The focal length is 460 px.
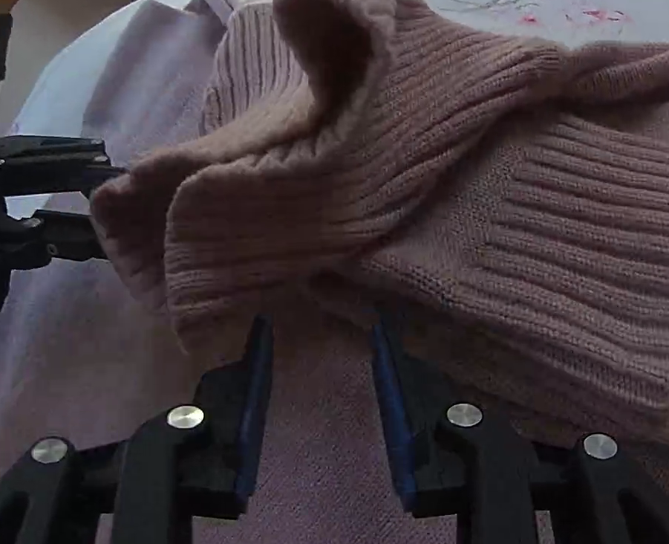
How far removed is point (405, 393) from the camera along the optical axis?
0.09 meters

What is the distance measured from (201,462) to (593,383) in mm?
95

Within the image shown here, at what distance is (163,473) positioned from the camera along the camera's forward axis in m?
0.07

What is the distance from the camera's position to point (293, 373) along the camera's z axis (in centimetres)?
15.7

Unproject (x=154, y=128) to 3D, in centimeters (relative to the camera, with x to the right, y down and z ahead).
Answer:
(-11.3, -8.8, 26.0)

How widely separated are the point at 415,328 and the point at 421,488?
0.263 feet

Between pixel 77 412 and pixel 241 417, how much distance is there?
0.19 meters

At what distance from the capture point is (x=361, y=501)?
126 mm

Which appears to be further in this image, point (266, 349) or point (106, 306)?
point (106, 306)

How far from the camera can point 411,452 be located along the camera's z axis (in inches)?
3.05

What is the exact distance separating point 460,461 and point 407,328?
7.5cm

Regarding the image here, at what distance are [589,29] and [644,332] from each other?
0.32 metres

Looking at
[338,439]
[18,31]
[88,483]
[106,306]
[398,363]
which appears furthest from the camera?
[18,31]

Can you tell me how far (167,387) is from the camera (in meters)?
0.19

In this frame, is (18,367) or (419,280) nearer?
(419,280)

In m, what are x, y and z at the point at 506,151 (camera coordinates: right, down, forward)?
(0.060, -0.041, 0.147)

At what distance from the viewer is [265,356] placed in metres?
0.11

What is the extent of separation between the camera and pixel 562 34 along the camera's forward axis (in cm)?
30.5

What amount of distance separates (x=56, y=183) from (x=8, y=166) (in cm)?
2.8

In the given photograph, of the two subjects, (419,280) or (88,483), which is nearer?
(88,483)

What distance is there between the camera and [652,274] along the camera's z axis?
4.07 inches

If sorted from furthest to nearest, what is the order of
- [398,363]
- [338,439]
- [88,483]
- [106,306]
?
[106,306] → [338,439] → [398,363] → [88,483]

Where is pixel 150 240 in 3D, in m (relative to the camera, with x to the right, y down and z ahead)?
(-0.066, -0.010, 0.154)
